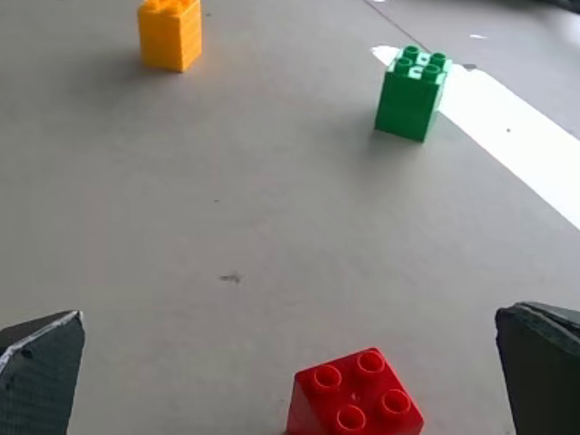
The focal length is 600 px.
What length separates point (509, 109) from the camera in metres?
0.393

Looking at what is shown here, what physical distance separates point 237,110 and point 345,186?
0.296ft

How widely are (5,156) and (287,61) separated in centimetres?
19.5

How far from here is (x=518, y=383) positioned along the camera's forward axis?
95 millimetres

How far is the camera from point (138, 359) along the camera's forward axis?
230mm

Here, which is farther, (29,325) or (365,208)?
(365,208)

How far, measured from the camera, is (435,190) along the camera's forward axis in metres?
0.327

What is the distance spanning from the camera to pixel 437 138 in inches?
14.30

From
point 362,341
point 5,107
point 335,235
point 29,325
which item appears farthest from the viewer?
point 5,107

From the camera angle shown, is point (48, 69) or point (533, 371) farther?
point (48, 69)

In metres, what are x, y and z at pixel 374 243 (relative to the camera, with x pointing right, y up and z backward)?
(0.040, -0.013, -0.292)

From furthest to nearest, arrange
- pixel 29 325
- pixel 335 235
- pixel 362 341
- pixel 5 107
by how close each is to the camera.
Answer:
pixel 5 107 > pixel 335 235 > pixel 362 341 > pixel 29 325

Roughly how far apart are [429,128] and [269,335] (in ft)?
0.577

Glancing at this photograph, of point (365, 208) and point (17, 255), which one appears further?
point (365, 208)

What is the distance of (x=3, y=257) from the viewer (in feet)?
0.866

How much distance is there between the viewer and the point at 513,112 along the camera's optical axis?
1.280ft

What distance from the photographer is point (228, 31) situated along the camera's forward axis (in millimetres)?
442

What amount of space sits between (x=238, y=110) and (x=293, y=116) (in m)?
0.033

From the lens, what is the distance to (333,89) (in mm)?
396

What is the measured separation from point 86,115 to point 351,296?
198 mm

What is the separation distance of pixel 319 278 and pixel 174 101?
164mm

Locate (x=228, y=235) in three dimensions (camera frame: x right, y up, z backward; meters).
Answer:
(-0.030, -0.009, -0.287)

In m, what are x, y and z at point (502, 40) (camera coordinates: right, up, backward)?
(0.155, 0.129, -0.463)
